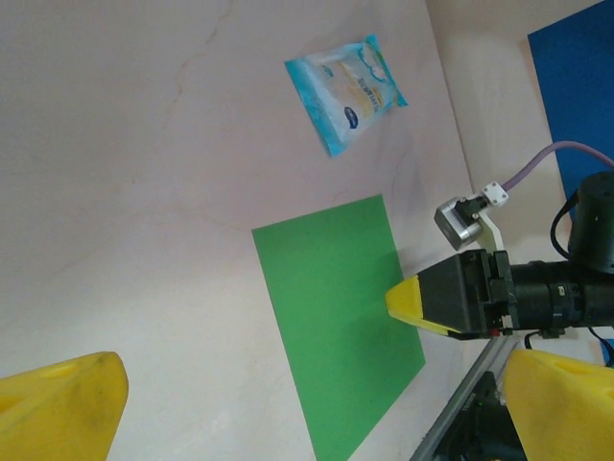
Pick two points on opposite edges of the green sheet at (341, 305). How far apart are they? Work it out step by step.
Physical size: about 19.5 cm
Opposite edges: (316, 213), (375, 424)
Apparent size = sqrt((375 - 316)^2 + (424 - 213)^2) = 219 px
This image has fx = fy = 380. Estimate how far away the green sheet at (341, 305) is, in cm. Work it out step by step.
Distance = focal length * physical size / apparent size = 380 * 19.5 / 219 = 33.8 cm
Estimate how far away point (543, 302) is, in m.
0.298
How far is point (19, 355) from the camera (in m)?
0.158
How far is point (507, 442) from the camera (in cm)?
42.4
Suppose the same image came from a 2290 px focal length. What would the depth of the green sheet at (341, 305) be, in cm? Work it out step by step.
Distance = focal length * physical size / apparent size = 2290 * 19.5 / 219 = 203.9 cm
